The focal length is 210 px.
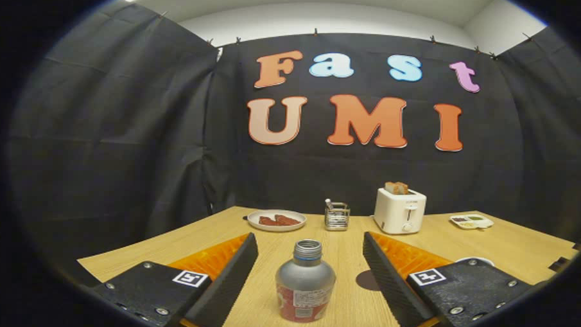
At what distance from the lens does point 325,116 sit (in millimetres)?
1006

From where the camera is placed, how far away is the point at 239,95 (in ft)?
3.78

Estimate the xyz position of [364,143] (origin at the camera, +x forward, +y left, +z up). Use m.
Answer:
(0.952, -0.349, 0.109)

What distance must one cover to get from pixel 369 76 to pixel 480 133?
0.70 m

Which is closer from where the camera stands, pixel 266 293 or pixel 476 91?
pixel 266 293

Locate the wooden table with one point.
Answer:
(350,322)

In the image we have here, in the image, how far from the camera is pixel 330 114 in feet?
3.28

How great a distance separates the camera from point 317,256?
0.23 metres

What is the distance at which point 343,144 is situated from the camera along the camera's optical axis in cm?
98.0

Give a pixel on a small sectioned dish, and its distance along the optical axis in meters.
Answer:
(471, 221), 0.590 meters

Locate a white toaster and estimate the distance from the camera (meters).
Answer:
[400,210], 0.575 meters

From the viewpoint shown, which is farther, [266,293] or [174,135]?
[174,135]

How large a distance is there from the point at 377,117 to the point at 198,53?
115.8cm

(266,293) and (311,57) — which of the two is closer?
(266,293)

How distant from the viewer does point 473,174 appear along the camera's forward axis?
2.520 ft

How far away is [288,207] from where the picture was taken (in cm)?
106.5

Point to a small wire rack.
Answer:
[337,216]

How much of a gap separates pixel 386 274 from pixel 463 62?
1.39m

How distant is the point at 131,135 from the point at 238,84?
0.70 metres

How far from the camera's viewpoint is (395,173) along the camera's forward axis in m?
0.91

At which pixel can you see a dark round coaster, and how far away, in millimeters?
(366, 281), 349 millimeters

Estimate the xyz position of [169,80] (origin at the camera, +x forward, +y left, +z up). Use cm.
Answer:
(93.2, 67.1, 51.6)

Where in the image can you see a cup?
[486,261]
